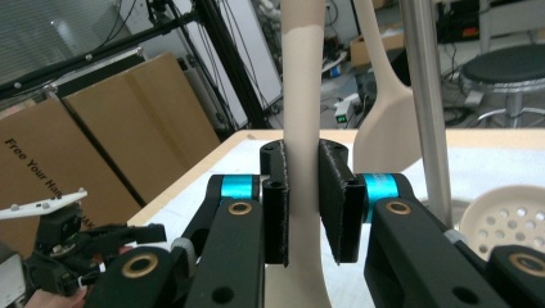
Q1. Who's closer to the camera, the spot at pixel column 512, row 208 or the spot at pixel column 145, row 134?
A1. The spot at pixel column 512, row 208

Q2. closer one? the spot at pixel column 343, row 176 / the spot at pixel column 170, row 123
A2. The spot at pixel column 343, row 176

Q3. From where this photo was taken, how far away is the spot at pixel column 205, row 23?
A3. 1.38 metres

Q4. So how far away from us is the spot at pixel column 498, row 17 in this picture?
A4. 1.48 metres

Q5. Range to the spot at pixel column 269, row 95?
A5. 2.54 metres

